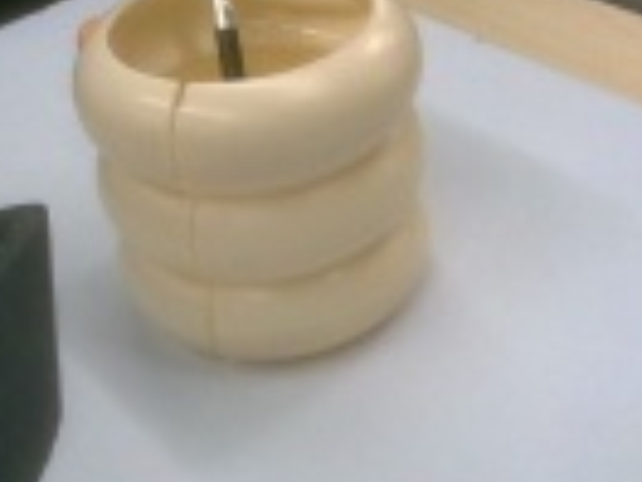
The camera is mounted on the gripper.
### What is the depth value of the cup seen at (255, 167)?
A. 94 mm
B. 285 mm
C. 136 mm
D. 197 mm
B. 285 mm

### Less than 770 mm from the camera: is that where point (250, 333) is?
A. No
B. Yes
B. Yes

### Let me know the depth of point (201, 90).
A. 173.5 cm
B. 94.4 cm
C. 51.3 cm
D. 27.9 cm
D. 27.9 cm

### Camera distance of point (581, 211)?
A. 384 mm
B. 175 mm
A. 384 mm

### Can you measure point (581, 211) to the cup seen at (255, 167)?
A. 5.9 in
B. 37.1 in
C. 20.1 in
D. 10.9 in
A. 5.9 in

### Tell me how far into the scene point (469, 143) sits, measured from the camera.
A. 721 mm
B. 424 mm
B. 424 mm

